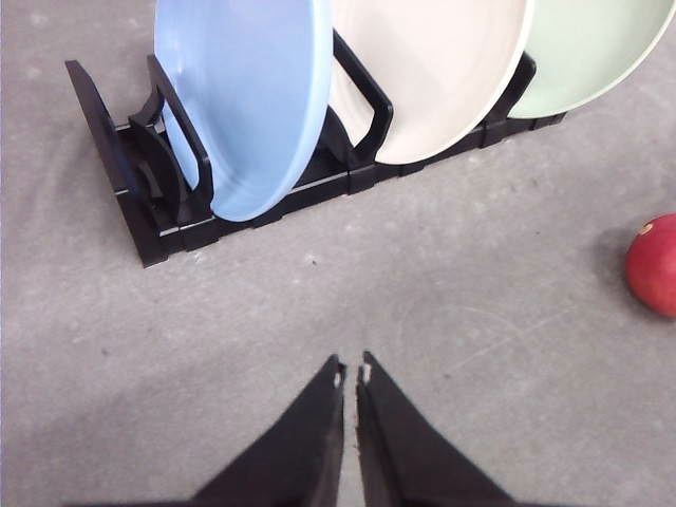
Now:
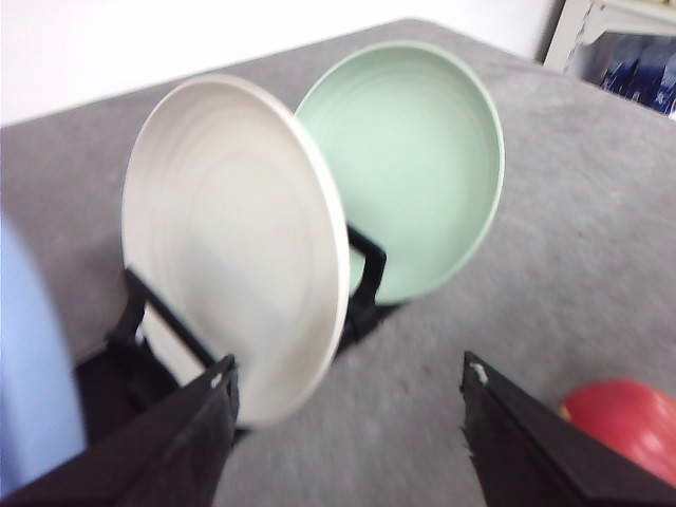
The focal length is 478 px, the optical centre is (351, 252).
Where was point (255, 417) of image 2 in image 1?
[402, 158]
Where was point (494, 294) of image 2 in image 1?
[612, 145]
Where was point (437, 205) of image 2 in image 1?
[596, 37]
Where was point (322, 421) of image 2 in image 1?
[441, 191]
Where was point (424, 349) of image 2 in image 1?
[536, 167]
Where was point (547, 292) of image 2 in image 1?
[661, 157]
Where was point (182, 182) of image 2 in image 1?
out of view
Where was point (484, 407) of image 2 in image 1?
on the gripper
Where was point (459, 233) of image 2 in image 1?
[610, 65]
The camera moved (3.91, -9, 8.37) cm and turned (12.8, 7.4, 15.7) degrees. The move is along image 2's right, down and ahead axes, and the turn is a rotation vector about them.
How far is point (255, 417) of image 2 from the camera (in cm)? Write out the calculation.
Same point in image 1: (402, 158)
Lens distortion: small
Corrected for the turn = (402, 158) rotated by (-12.8, -7.4, -15.7) degrees = (328, 263)
Disparity in y = 263 - 417 = -154 px
Pixels from centre = 263 - 252 = 11 px
Depth = (focal length × move down - pixels from centre × move ahead) / disparity = (478 × (-9) - 11 × 8.37) / (-154) = (-4302 - 92.07) / (-154) = -4394.07 / (-154) = 28.5 cm
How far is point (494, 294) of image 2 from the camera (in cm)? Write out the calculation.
Same point in image 1: (612, 145)
Lens distortion: small
Corrected for the turn = (612, 145) rotated by (-12.8, -7.4, -15.7) degrees = (509, 203)
Disparity in y = 203 - 294 = -91 px
Pixels from centre = 203 - 252 = -49 px
Depth = (focal length × move down - pixels from centre × move ahead) / disparity = (478 × (-9) - (-49) × 8.37) / (-91) = (-4302 - (-410.13)) / (-91) = -3891.87 / (-91) = 42.8 cm
